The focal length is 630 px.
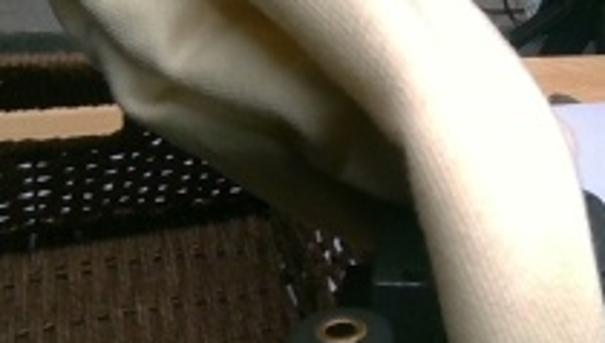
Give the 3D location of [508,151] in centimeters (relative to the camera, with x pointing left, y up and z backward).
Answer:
(-2.5, 0.2, -7.2)

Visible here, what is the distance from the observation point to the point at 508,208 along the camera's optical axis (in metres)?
0.069

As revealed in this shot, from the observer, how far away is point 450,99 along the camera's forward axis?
0.073 meters

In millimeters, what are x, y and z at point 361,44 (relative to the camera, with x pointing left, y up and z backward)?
(-7, 15, -76)

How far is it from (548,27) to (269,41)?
5.698ft

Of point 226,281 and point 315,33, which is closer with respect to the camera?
point 315,33

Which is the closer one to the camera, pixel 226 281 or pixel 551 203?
pixel 551 203

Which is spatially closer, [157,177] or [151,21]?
[151,21]

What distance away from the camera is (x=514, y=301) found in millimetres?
66

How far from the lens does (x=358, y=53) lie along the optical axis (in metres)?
0.076

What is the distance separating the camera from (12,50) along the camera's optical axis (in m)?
1.382

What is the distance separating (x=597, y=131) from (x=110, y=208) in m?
0.431

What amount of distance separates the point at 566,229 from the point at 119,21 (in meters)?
0.068

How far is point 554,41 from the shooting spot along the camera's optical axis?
1.667 m

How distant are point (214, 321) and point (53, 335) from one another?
75mm

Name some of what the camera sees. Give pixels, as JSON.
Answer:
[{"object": "cream cloth", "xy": [390, 139]}]

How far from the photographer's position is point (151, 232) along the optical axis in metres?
0.378

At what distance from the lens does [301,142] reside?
0.098 m
